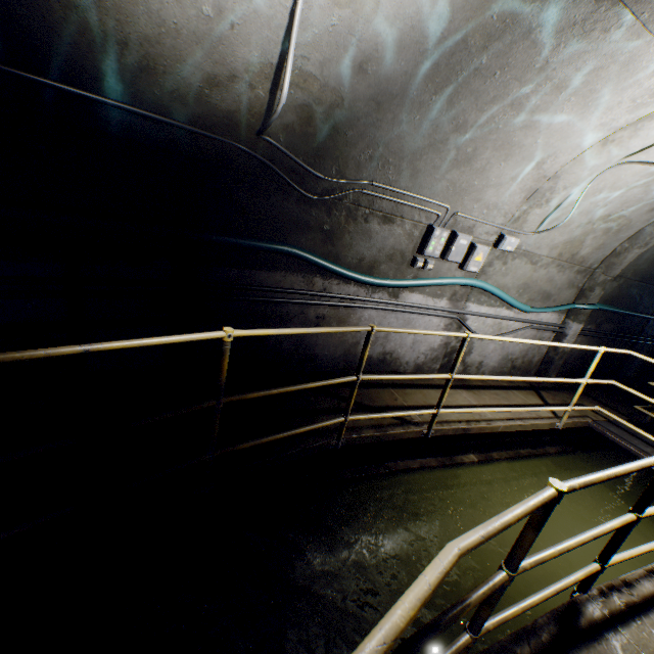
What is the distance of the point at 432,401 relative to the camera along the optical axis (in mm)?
4574

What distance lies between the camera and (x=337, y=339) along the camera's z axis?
4566mm

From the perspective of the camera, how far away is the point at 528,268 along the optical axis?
5273 millimetres

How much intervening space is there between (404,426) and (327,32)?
3698 millimetres

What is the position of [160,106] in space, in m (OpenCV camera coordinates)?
(-1.20, -1.59, 2.37)

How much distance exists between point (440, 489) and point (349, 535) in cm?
156

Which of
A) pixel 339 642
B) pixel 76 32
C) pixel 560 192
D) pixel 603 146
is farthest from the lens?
pixel 560 192

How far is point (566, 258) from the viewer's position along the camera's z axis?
17.7ft

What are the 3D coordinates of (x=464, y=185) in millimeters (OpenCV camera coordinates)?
(1679, -1729, 3994)

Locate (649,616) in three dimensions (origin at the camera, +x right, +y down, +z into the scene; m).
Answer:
(2.24, 2.02, 2.28)

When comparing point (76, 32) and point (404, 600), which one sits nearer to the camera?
point (404, 600)

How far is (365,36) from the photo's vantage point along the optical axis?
2.44 m

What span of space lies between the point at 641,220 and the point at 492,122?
3621 millimetres

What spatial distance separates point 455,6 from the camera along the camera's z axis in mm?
2326

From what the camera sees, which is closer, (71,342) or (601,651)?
(601,651)

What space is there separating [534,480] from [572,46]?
5366mm

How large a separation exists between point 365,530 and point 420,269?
3327mm

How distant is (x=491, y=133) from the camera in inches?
136

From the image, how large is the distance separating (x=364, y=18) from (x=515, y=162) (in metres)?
2.47

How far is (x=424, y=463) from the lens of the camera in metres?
4.37

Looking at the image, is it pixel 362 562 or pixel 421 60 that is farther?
pixel 362 562

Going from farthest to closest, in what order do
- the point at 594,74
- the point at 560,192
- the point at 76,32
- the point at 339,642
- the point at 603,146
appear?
the point at 560,192
the point at 603,146
the point at 594,74
the point at 339,642
the point at 76,32

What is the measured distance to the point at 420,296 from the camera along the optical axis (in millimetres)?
4820
